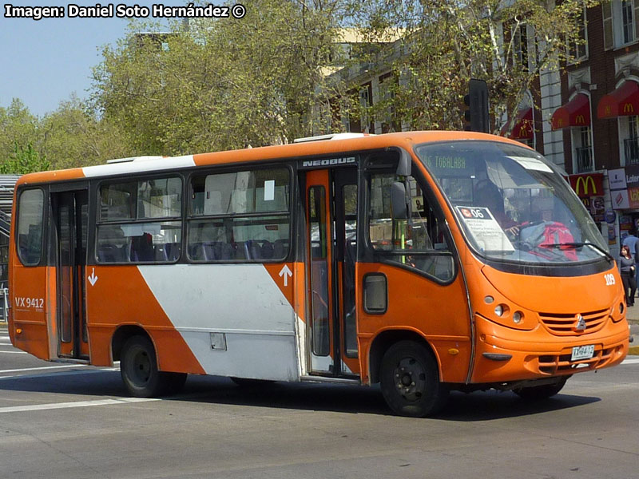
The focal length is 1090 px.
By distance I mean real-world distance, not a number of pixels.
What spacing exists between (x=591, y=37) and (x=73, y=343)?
974 inches

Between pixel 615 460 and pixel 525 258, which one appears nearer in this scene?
pixel 615 460

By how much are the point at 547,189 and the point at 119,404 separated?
5.51m

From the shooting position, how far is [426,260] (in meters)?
10.1

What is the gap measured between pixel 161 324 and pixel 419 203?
4.00 meters

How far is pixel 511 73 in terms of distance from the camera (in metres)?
28.4

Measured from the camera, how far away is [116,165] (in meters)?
13.5

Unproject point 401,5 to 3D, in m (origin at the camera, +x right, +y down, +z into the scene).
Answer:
(2.02, -5.78, 26.84)

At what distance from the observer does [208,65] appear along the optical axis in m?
33.6

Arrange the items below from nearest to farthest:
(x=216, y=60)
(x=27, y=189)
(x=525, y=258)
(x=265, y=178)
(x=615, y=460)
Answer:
(x=615, y=460) < (x=525, y=258) < (x=265, y=178) < (x=27, y=189) < (x=216, y=60)

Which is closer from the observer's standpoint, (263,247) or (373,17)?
(263,247)

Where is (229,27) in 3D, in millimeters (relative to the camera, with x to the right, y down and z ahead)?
(-2742, -6470, 33219)

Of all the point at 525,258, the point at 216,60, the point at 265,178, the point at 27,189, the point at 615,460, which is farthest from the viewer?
the point at 216,60

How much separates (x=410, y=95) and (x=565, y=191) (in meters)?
17.3

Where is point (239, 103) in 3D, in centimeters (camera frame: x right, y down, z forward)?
(-238, -403, 3222)

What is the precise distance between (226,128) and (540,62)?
9826 millimetres

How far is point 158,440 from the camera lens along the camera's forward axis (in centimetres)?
961

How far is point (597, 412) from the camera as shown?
1025cm

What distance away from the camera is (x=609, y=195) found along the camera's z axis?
111ft

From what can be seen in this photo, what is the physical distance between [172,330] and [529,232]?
459 centimetres

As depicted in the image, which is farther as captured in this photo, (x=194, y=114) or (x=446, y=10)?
(x=194, y=114)

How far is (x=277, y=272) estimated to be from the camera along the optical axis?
11422 mm

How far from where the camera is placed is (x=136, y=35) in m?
43.7
